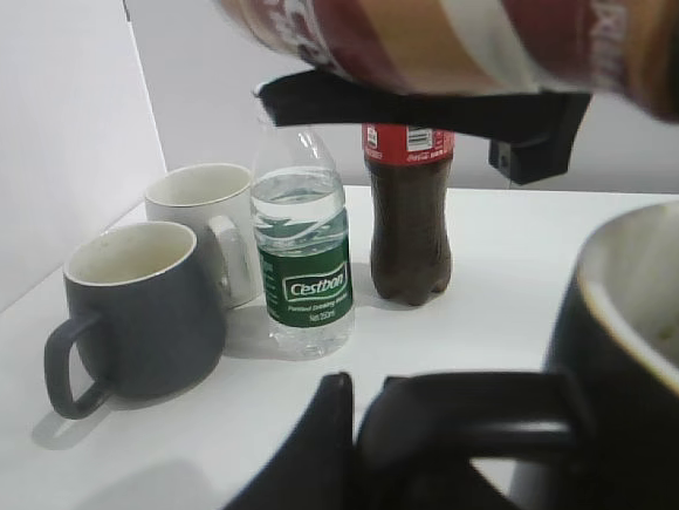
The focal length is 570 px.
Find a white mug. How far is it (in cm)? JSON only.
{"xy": [205, 217], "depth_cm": 40.7}
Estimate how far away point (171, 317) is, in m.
0.340
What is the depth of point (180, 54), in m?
0.627
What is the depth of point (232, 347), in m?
0.401
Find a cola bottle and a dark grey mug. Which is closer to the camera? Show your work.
Cola bottle: pixel (409, 210), depth ≈ 39.7 cm
Dark grey mug: pixel (143, 312), depth ≈ 32.9 cm
Comparison: 32.9 < 39.7
Answer: dark grey mug
